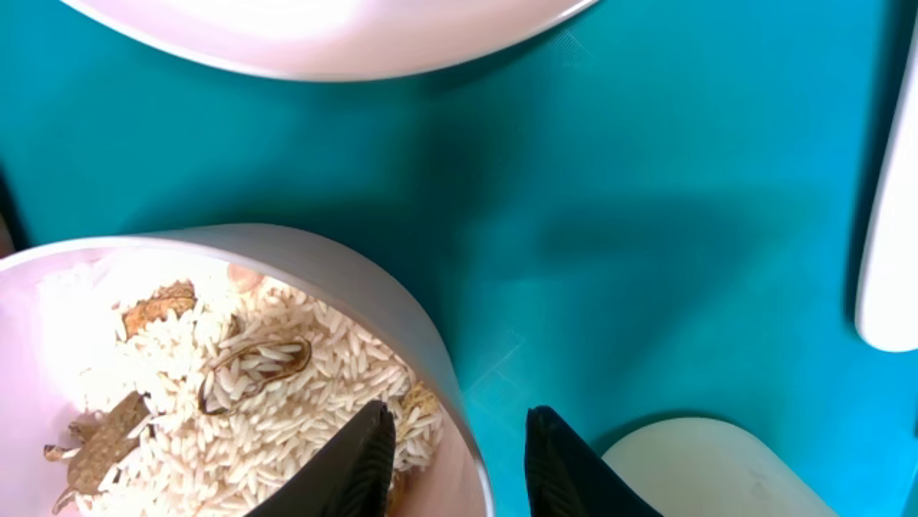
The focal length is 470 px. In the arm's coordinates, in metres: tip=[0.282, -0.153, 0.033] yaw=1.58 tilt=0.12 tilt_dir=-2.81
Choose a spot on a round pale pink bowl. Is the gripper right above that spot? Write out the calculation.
Round pale pink bowl: at (39, 481)
Where the gripper would land: (462, 334)
Error right in the picture ~ -0.102 m
Error up in the picture ~ -0.026 m
Picture right, in the arm's axes = (cos(yaw), sin(yaw)) = (cos(1.58), sin(1.58)) = (-0.009, 1.000)
Picture up, in the arm's axes = (-sin(yaw), cos(yaw)) = (-1.000, -0.009)
Move = error right * picture right + error up * picture up = -0.102 * (-0.009, 1.000) + (-0.026) * (-1.000, -0.009) = (0.027, -0.102) m
Target = tip + move = (0.282, -0.153) + (0.027, -0.102) = (0.309, -0.255) m
Length of the move = sqrt(0.027**2 + (-0.102)**2) = 0.106 m
Lined up (within 0.02 m)? 0.106 >= 0.02, so no
